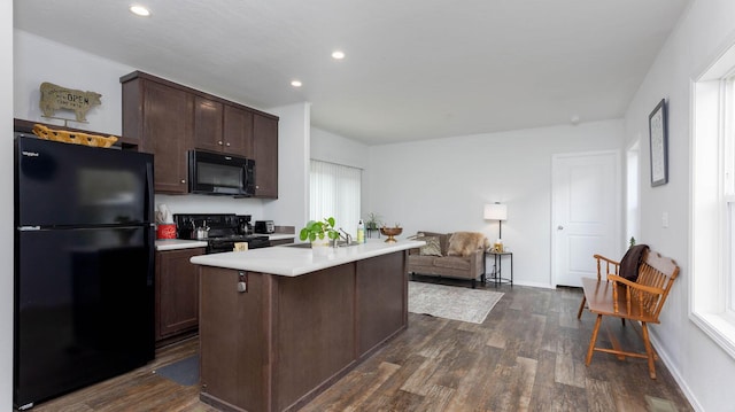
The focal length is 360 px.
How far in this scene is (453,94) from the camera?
13.2ft

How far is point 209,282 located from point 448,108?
11.7 ft

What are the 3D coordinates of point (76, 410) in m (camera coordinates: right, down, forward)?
(-1.75, 1.23, 2.15)

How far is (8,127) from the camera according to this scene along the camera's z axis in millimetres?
2053

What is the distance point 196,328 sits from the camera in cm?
340

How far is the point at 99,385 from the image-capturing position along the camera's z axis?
2451 millimetres

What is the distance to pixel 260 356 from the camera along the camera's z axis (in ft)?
6.56

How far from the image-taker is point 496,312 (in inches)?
163

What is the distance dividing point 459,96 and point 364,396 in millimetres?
3255

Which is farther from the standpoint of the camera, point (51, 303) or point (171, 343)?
point (171, 343)

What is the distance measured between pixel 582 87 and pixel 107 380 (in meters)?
4.97

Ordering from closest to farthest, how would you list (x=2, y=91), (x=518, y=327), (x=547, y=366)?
(x=2, y=91)
(x=547, y=366)
(x=518, y=327)

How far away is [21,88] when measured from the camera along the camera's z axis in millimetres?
2684

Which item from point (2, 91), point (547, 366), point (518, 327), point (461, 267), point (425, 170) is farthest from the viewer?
point (425, 170)

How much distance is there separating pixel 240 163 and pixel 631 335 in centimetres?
433

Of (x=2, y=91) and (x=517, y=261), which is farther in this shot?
(x=517, y=261)

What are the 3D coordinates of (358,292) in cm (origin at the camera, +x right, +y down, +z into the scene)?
(-7, 66, 274)

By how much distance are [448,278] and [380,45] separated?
14.0 ft

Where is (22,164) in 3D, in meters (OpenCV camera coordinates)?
(-2.04, -0.24, 2.11)

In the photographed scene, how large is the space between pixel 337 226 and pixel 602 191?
4208mm

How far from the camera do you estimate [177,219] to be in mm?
3756

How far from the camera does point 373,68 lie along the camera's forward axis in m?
3.30

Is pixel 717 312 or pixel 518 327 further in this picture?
pixel 518 327
